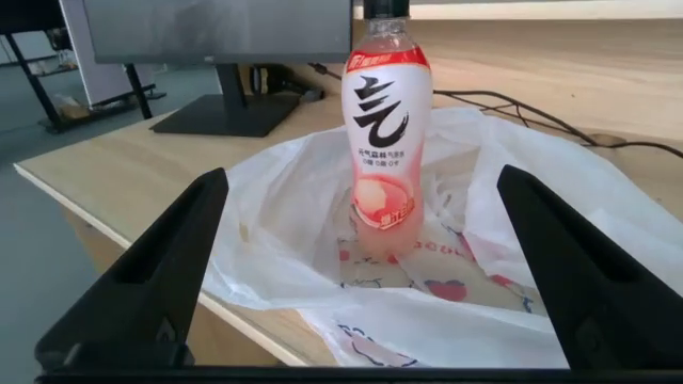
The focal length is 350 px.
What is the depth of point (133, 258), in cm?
7.9
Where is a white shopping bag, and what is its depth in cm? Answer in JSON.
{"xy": [411, 316], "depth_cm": 18.9}
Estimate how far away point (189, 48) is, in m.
0.606
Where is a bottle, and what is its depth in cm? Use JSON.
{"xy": [387, 73], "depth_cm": 21.3}
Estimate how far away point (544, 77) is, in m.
0.509
